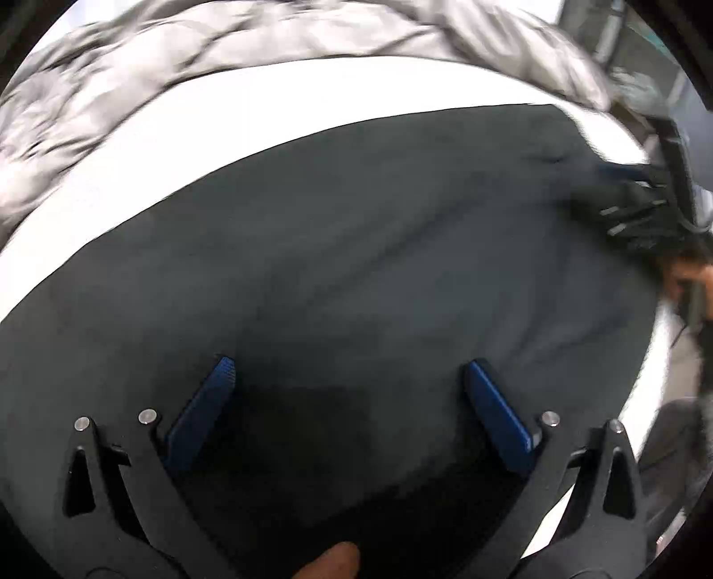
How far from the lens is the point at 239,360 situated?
0.122 meters

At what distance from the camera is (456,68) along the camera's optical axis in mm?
375

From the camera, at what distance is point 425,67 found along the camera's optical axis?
37.1 centimetres

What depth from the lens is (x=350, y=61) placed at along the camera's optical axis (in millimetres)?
363

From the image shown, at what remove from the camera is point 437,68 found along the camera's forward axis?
0.372 m

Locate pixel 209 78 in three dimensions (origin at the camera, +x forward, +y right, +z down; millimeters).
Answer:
(346, -253, -379)

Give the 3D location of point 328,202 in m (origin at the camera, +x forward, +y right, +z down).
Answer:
(0.168, -0.013, -0.053)

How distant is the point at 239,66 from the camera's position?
0.354 meters

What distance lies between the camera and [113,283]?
134 mm

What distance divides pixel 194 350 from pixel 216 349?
13mm

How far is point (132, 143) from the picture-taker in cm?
26.3

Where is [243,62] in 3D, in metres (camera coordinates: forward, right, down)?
(0.349, -0.191, -0.406)
